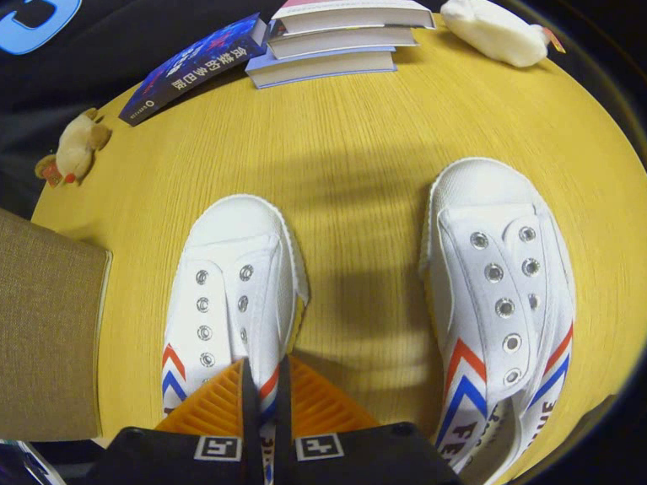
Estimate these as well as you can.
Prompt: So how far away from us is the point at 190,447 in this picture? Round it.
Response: 2 in

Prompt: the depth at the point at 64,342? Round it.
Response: 6 in

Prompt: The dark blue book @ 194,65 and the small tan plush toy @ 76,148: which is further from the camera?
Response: the small tan plush toy

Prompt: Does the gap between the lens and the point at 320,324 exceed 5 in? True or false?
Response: true

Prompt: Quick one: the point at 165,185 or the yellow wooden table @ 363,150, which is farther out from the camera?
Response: the point at 165,185

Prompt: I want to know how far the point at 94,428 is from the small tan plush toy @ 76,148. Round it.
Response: 20 in

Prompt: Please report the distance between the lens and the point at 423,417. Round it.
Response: 5 in

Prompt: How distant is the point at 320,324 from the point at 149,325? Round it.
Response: 6 in

